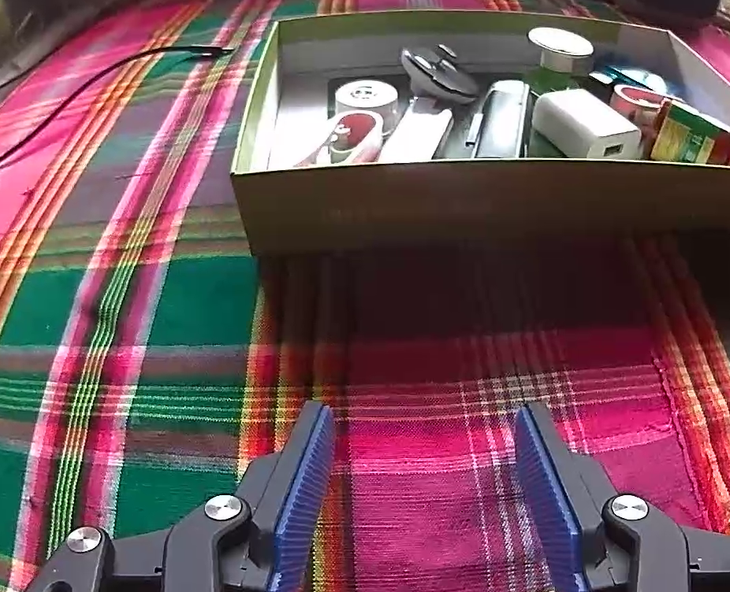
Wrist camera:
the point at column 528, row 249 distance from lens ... 17 centimetres.
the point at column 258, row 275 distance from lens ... 17 centimetres.
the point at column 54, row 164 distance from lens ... 23 centimetres.
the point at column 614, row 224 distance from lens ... 16 centimetres.
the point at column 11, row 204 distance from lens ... 21 centimetres.
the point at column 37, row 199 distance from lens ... 21 centimetres.
